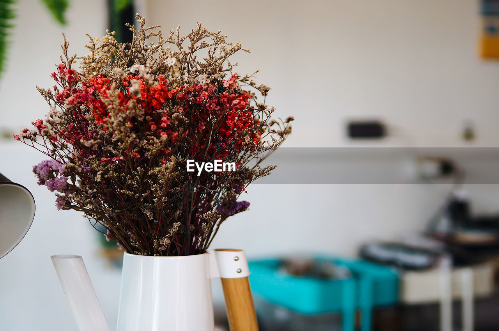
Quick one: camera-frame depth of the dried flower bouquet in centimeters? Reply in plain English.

The depth is 64.1 cm.

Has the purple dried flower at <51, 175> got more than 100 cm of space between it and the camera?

nope

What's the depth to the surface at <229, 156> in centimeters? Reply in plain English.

Depth: 70.5 cm.

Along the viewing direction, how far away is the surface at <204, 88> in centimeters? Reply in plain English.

It's roughly 67.2 cm from the lens.

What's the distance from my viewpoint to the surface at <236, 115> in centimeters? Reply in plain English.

It's about 69.4 cm away.

